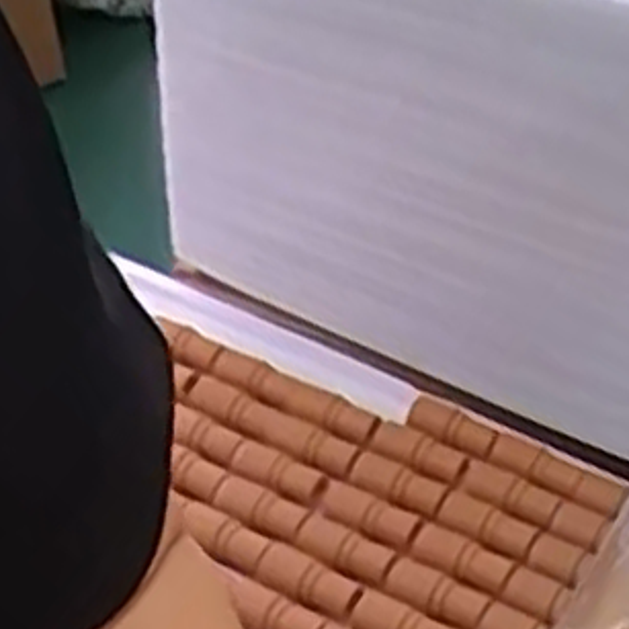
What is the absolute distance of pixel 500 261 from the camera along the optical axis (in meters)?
0.854

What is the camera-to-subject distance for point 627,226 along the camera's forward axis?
0.783 metres

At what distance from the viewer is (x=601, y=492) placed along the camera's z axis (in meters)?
0.758

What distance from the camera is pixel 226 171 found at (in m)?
0.943

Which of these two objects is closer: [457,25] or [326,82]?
[457,25]

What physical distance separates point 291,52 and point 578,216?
0.687 ft

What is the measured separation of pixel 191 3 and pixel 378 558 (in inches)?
15.12

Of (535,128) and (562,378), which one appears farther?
(562,378)

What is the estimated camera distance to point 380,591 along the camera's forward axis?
27.95 inches

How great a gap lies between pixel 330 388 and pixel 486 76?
218 millimetres

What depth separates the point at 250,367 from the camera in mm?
852

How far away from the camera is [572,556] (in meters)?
0.721

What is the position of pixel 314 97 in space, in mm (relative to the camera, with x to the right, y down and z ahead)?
(1, -137, 866)

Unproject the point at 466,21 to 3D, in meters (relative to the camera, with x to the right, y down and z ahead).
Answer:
(0.087, -0.165, 0.770)

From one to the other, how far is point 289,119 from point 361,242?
97mm

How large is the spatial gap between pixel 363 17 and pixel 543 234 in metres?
0.168

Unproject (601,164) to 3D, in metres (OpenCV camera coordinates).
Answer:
(0.166, -0.086, 0.769)

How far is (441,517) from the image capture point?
2.476 ft

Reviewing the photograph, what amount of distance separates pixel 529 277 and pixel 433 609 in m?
0.245

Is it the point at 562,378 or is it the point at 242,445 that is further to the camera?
the point at 562,378

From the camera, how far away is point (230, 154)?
929 mm
